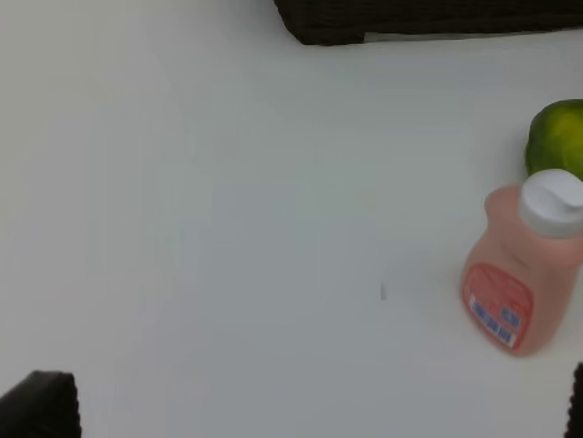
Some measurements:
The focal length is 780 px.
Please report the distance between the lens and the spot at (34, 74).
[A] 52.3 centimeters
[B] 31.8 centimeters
A

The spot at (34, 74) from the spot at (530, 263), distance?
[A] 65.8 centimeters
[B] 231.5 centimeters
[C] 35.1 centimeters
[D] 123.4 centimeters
C

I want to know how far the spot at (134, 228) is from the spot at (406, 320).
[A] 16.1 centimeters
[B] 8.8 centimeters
A

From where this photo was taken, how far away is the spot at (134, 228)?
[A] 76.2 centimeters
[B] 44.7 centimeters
B

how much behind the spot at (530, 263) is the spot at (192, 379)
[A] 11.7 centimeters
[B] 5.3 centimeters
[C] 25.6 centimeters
B

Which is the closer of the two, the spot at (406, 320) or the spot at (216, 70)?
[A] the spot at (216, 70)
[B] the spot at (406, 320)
B

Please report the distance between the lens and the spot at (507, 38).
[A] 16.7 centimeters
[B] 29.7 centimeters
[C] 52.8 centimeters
C

